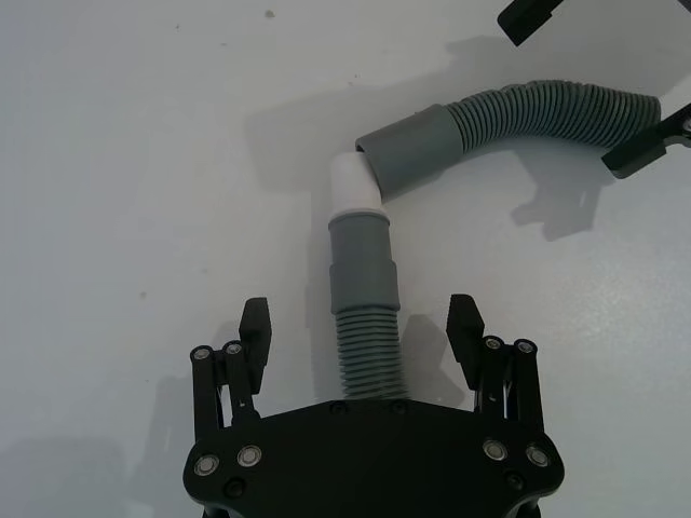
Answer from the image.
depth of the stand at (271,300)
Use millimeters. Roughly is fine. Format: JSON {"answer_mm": null}
camera to the white spigot distance pls
Use millimeters. Roughly is fine. Format: JSON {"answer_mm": 143}
How far into the scene is the surface at (523,334), counting from the camera, in millimeters? Roughly is fine. Format: JSON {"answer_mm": 147}
Can you see the stepped grey cuff? Format: JSON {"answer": true}
So how far away from us is the white counter at (131,162) in this picture, in millimeters? Roughly is fine. Format: JSON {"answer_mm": 155}
